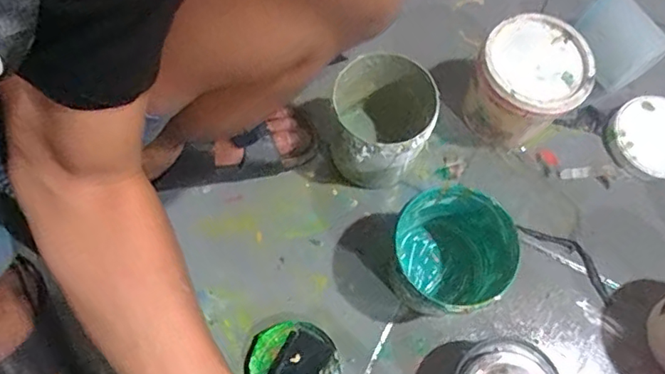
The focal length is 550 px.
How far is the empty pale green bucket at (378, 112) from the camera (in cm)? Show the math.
Edge pixels: (384, 52), (384, 187)
Physical size ≈ 16.1 cm
Size in the image = 187 − 52 = 135 px
Distance from the camera = focal length × physical size / size in the image = 550 × 16.1 / 135 = 65.6 cm
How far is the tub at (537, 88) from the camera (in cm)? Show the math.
Edge pixels: (524, 13), (523, 144)
Physical size ≈ 16.1 cm
Size in the image = √((524 − 523)² + (144 − 13)²) = 131 px
Distance from the camera = focal length × physical size / size in the image = 550 × 16.1 / 131 = 67.6 cm
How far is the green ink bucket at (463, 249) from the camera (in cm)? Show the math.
Edge pixels: (455, 184), (455, 313)
Physical size ≈ 14.0 cm
Size in the image = 313 − 184 = 129 px
Distance from the camera = focal length × physical size / size in the image = 550 × 14.0 / 129 = 59.7 cm
